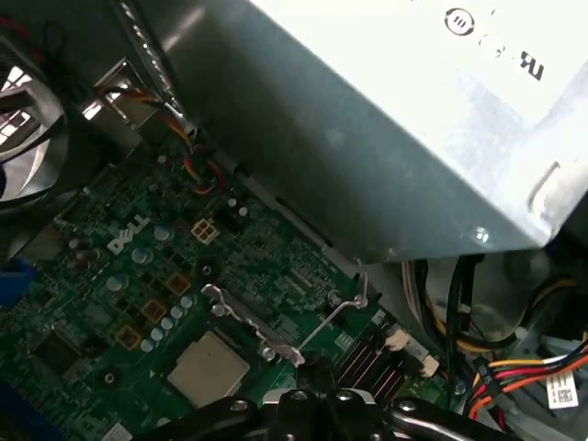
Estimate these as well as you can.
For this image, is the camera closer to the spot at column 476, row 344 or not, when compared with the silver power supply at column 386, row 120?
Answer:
No.
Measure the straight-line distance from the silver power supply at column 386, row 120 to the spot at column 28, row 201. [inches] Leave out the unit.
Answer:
5.8
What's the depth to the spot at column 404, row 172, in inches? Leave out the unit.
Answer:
3.4
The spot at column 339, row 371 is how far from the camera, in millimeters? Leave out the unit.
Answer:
199
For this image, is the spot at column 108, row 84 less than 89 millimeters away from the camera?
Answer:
No.
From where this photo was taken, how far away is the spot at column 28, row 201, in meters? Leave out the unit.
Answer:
0.147
